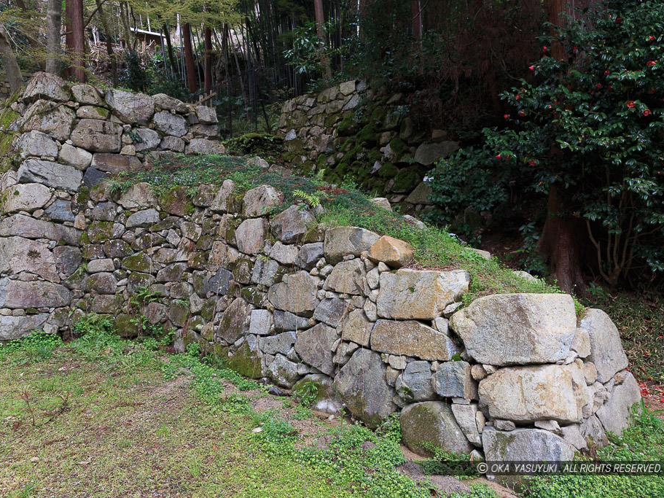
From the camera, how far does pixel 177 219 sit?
582 cm

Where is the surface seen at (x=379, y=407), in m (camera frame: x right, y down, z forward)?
(0.37, 1.25, 3.44)

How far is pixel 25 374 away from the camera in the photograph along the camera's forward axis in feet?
14.9

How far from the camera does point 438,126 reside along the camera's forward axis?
23.1ft

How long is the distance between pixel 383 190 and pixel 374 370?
15.0ft

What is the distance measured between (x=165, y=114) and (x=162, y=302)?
307 cm

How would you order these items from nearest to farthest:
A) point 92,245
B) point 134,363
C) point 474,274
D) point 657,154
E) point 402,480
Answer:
1. point 402,480
2. point 474,274
3. point 657,154
4. point 134,363
5. point 92,245

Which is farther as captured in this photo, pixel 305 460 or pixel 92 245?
pixel 92 245

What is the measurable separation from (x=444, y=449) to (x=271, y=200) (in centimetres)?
297

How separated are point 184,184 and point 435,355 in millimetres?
4255

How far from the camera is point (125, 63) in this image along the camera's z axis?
1325cm

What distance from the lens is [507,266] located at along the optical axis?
5.56 metres

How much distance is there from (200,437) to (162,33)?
1632cm

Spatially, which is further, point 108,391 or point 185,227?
point 185,227

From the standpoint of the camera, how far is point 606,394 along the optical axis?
3.27 metres

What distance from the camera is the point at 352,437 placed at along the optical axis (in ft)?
10.5

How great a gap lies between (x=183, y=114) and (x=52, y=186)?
225 centimetres

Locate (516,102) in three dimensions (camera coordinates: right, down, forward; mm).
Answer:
(2050, -1629, 4852)

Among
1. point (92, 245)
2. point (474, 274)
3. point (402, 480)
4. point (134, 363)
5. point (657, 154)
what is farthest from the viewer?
point (92, 245)

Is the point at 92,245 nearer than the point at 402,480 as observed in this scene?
No

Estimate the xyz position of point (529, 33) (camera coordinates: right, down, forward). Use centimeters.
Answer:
(260, -284, 575)

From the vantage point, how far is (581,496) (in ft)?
8.36

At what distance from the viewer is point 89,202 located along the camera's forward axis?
19.9ft
